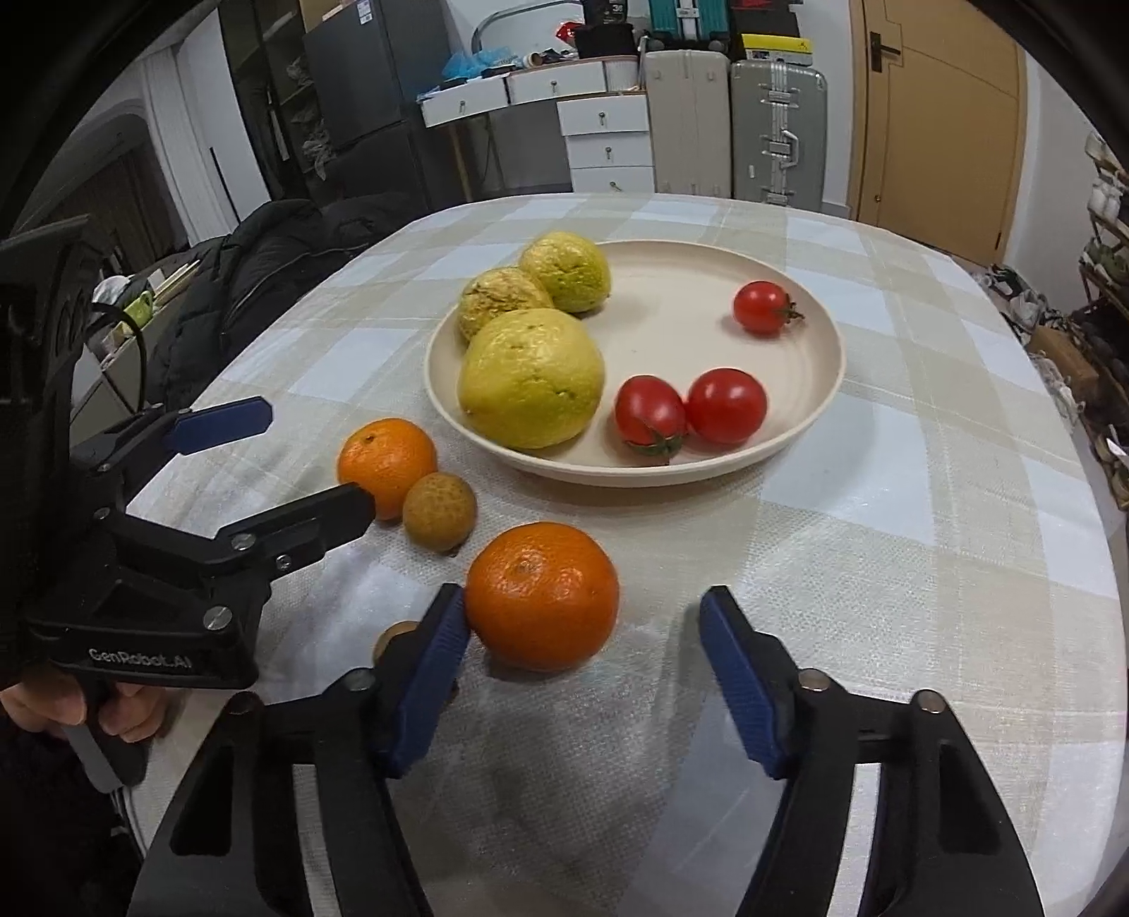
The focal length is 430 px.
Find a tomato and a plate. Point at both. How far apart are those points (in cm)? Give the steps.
Tomato: at (727, 403), depth ≈ 15.8 cm
Plate: at (664, 323), depth ≈ 24.2 cm
Difference in the image plane ≈ 6.6 cm
Depth difference = 24.2 − 15.8 = 8.4 cm
Total distance = √(difference in the image plane² + depth difference²) = √(6.6² + 8.4²) = 10.7 cm
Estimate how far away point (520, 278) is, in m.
0.21
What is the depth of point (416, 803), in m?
0.11
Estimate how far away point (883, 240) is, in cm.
34.9
